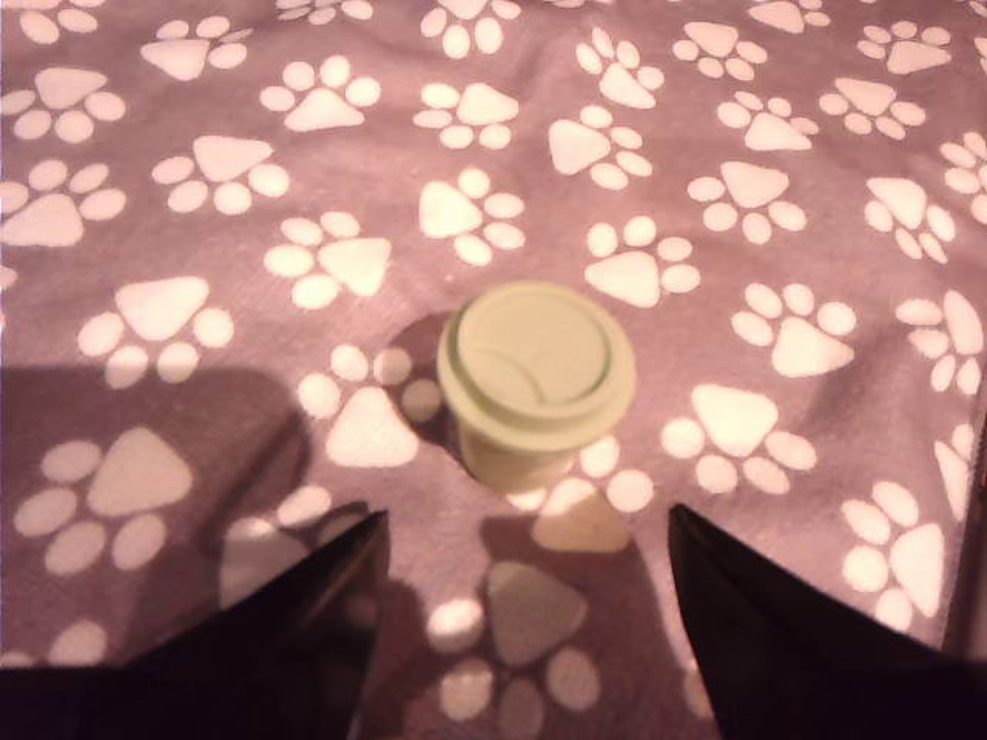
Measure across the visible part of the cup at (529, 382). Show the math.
Real span ≈ 3.5 cm
Endpoints: (450, 407), (632, 351)
Span in the image = √((632 − 450)² + (407 − 351)²) = 190 px
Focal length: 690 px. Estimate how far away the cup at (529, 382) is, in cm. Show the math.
Depth = focal length × real span ÷ span in the image = 690 × 3.5 ÷ 190 = 12.7 cm
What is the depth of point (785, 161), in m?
0.21
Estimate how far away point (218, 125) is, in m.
0.20
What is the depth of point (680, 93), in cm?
22.6
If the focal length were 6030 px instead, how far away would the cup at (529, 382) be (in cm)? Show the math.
Depth = focal length × real span ÷ span in the image = 6030 × 3.5 ÷ 190 = 111.1 cm
